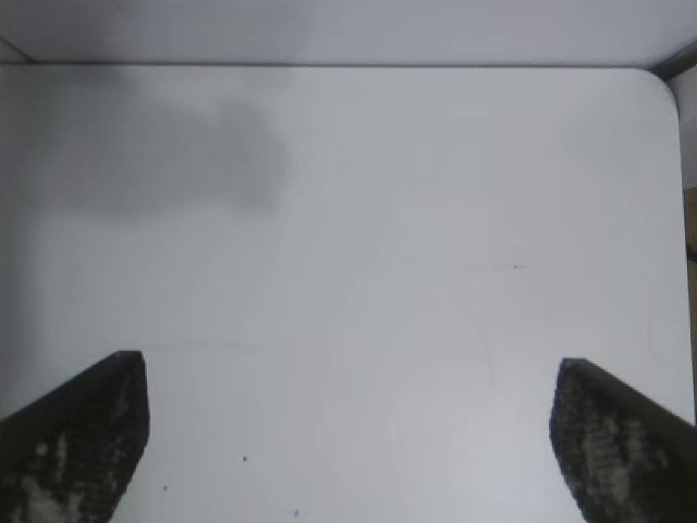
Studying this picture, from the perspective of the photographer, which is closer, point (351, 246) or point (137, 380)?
point (137, 380)

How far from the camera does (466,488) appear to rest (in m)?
0.328

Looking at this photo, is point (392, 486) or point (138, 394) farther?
point (392, 486)

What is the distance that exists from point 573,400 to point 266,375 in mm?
239

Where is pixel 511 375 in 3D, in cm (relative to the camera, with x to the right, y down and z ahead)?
(9.5, 7.5, 33.4)

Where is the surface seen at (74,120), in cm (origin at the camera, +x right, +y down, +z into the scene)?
(-16.5, -7.7, 33.4)

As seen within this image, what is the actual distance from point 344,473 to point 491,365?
0.107 meters

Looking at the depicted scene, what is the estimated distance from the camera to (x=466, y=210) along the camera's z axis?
1.114ft

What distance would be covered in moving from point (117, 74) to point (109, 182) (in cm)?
6.5

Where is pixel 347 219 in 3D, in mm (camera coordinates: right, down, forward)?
(-2, -18, 336)

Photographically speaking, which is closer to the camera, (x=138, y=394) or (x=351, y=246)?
(x=138, y=394)

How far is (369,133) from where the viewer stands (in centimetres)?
34.1

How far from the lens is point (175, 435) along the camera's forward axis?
324 mm

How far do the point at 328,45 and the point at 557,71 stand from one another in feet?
0.472

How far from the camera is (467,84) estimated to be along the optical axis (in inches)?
13.59

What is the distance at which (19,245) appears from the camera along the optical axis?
328 millimetres

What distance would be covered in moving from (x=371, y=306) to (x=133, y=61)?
205mm

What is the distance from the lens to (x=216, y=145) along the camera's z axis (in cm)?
33.7

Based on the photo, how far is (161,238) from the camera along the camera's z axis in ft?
1.087

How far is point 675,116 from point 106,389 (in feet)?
1.198

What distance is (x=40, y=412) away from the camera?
0.295 ft
